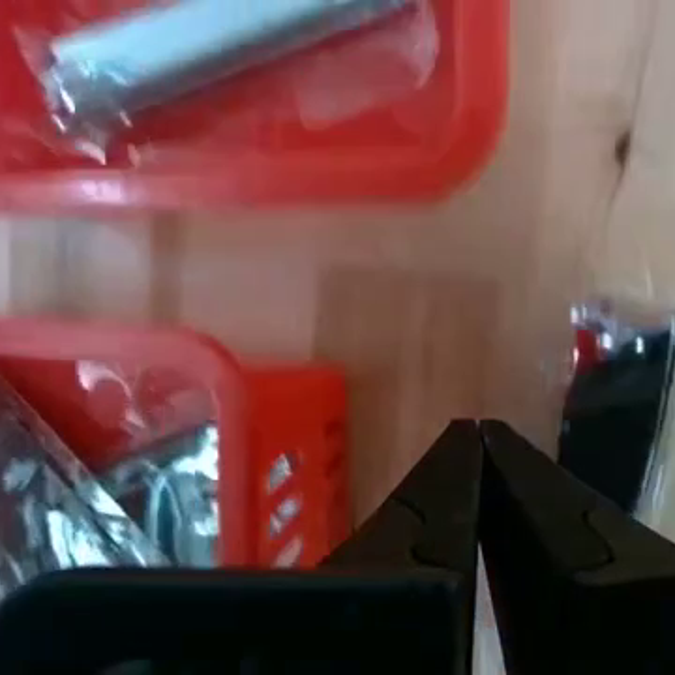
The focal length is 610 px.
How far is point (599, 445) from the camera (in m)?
0.11
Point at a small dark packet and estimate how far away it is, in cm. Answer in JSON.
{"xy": [617, 411], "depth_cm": 10.9}
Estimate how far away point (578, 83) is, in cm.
10.5
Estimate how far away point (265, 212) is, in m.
0.13
